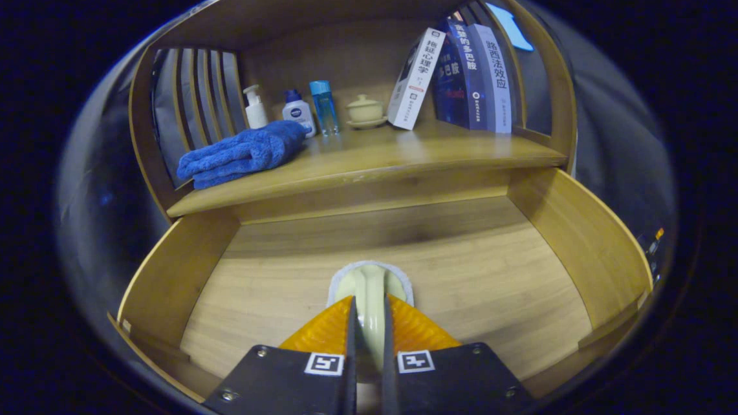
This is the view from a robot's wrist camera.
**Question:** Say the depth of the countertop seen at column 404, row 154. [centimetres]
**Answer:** 20.7 centimetres from the camera.

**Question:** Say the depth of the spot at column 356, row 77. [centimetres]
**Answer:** 40.1 centimetres from the camera.

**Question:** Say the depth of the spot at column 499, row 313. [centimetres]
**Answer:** 14.4 centimetres from the camera.

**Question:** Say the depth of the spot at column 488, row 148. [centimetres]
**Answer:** 20.3 centimetres from the camera.

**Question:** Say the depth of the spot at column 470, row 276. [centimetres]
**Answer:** 19.1 centimetres from the camera.

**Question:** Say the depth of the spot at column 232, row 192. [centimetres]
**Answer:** 19.1 centimetres from the camera.

